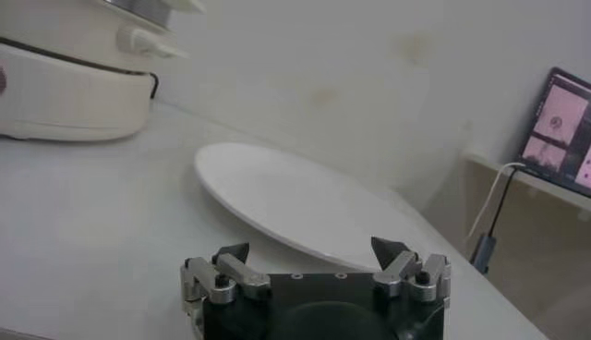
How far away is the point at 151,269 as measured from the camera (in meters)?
0.209

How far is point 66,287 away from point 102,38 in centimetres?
24.1

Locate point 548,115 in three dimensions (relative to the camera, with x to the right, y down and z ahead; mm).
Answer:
(610, -145, 731)

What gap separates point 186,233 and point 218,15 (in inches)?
21.69

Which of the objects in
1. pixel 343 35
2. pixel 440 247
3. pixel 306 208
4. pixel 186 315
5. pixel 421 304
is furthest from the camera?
pixel 343 35

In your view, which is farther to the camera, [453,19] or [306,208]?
[453,19]

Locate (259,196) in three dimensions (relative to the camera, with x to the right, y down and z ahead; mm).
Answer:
(-47, 26, 382)

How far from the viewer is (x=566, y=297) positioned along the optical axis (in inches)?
34.54

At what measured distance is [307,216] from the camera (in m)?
0.384

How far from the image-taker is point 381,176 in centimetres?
76.9

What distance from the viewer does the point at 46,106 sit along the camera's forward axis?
285 mm

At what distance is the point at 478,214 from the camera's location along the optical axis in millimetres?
768

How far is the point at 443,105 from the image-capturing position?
73.3 centimetres

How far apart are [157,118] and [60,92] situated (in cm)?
27.0

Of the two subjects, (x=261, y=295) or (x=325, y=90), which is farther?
(x=325, y=90)

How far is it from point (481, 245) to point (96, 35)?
0.665 m

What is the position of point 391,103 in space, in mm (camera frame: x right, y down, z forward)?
(222, -171, 724)

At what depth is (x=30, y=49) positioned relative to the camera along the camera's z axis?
0.869 ft

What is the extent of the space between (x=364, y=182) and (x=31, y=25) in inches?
24.44

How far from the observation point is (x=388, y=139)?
2.449ft

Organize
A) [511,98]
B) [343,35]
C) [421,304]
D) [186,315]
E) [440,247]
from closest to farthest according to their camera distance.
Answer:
[421,304]
[186,315]
[440,247]
[343,35]
[511,98]

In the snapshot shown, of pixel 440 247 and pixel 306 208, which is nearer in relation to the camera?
pixel 306 208

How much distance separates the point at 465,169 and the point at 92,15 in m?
0.813
